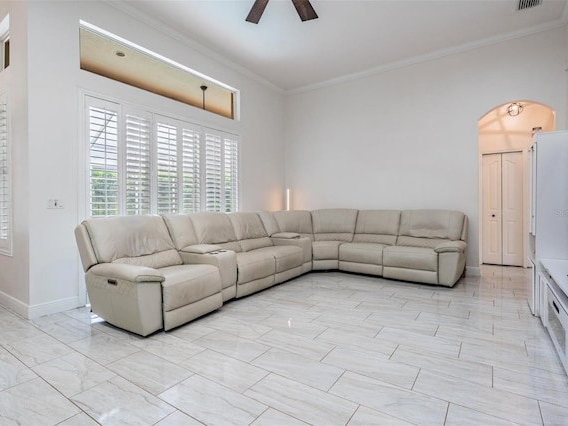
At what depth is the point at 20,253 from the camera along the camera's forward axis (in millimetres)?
3140

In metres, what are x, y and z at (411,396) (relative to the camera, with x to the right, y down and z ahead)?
(0.73, 1.06, 1.85)

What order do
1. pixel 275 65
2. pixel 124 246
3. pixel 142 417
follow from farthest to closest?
pixel 275 65 > pixel 124 246 > pixel 142 417

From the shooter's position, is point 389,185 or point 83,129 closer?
point 83,129

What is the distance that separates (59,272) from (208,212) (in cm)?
187

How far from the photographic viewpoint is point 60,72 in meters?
3.20

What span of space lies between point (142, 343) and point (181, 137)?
115 inches

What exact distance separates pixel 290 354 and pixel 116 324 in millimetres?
1590

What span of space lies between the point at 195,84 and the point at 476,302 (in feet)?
15.7

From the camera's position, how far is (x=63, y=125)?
324 cm

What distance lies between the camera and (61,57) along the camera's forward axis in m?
3.21

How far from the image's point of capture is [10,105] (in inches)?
128

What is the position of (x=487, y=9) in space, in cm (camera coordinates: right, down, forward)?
(252, -253, 403)

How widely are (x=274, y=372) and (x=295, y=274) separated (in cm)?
265

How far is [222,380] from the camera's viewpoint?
199 centimetres

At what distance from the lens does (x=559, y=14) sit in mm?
4185

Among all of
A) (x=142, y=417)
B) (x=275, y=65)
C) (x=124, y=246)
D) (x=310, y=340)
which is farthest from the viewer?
(x=275, y=65)

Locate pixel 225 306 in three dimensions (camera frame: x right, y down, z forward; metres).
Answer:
(-0.66, 1.04, 3.48)

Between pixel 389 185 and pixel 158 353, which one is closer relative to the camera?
pixel 158 353

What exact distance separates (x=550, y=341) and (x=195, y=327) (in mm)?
2940

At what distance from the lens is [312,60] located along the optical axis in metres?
5.33

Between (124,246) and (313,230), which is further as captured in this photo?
(313,230)

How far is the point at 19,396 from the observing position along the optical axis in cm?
178
